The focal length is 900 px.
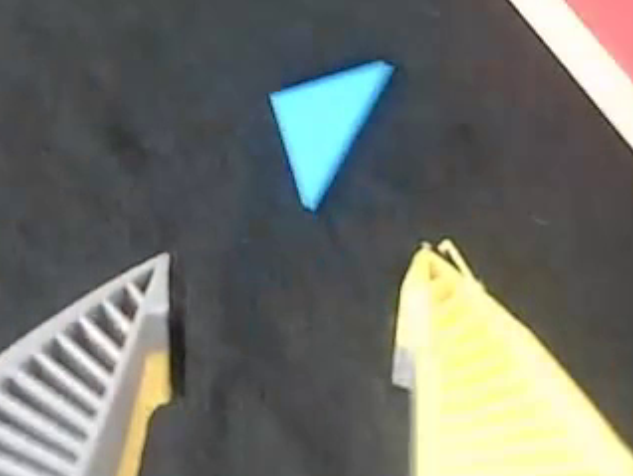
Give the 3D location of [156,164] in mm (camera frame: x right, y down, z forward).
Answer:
(-50, -23, 277)

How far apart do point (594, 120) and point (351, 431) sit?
11.4cm

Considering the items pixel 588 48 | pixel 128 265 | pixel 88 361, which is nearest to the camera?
pixel 88 361

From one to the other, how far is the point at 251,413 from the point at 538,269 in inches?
3.74

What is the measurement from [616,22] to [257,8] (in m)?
0.100

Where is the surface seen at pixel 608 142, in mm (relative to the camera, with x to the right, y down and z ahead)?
(80, -27, 259)

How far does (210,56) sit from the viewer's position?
270 mm

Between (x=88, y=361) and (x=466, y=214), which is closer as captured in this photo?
(x=88, y=361)

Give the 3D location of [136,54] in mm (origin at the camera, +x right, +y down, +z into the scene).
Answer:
(-56, -56, 273)

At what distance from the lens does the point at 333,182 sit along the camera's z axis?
0.269 m

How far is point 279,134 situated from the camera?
0.270 m

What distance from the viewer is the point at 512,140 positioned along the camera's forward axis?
0.859ft

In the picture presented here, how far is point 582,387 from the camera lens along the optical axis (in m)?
0.270

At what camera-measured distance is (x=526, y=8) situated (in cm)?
25.4

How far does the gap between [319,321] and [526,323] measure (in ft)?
0.193

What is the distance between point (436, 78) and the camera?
0.262m

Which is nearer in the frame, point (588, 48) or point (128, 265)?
point (588, 48)

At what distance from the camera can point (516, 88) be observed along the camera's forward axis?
26.0 cm

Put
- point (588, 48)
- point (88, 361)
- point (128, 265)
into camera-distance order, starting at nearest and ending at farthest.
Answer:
1. point (88, 361)
2. point (588, 48)
3. point (128, 265)

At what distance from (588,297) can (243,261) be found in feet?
0.323

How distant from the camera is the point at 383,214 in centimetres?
26.9

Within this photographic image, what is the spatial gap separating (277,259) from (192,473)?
0.072 meters
